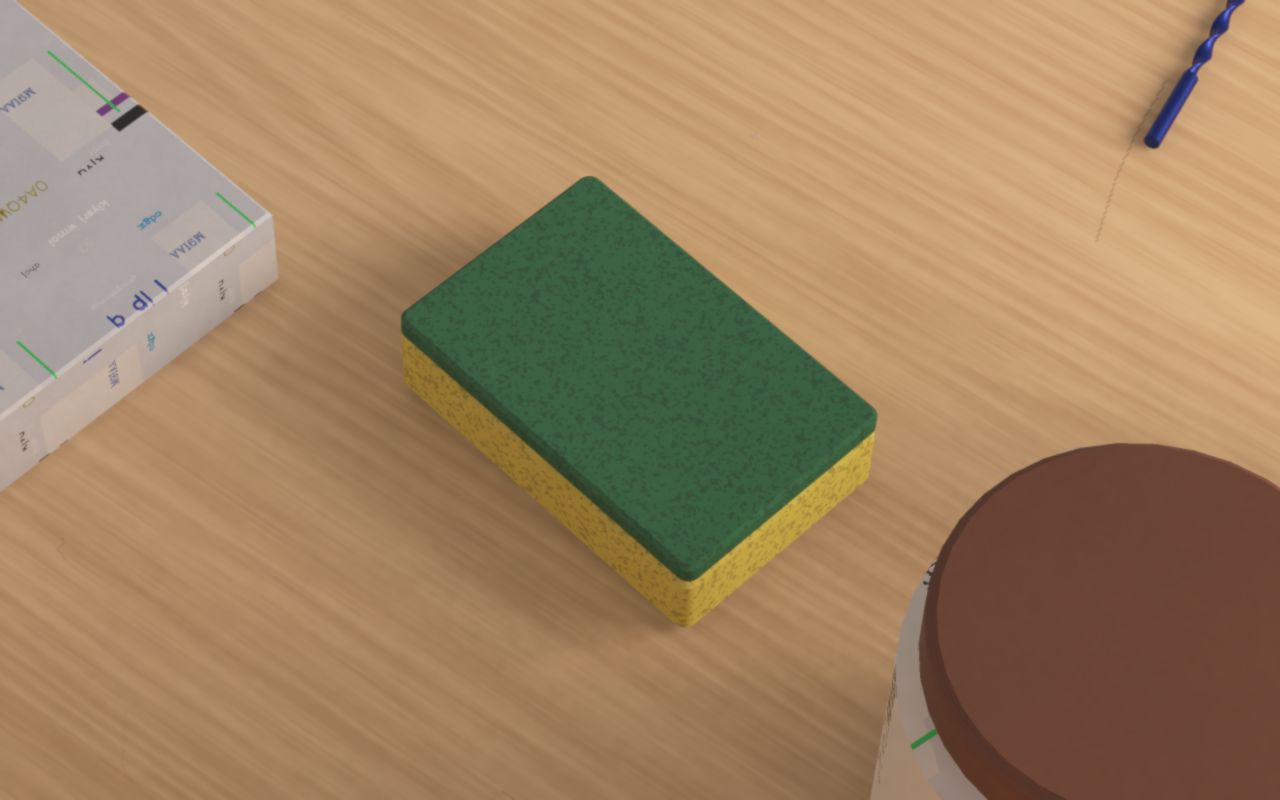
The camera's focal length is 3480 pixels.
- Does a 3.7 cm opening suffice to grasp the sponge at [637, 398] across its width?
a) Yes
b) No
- b
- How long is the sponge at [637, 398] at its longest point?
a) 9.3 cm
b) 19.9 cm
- a
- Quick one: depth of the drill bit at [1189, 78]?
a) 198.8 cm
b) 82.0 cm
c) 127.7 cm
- b
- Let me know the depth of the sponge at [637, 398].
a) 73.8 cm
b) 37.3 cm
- a
